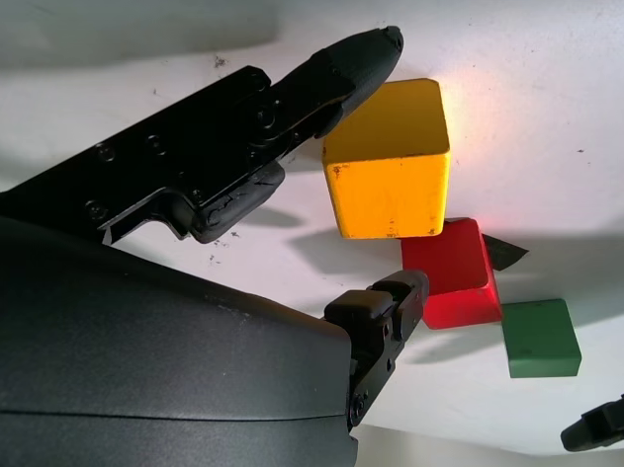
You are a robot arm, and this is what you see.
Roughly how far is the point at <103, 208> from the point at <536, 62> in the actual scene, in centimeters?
Straight line: 16.1 centimeters.
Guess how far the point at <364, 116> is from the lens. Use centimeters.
It's 15.3 centimeters away.
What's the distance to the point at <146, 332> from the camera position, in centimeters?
Somewhere near 5.6 centimeters.
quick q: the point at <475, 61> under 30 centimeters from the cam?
yep
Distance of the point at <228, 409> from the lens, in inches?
I'd say 2.6 inches.
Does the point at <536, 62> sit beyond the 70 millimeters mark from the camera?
yep
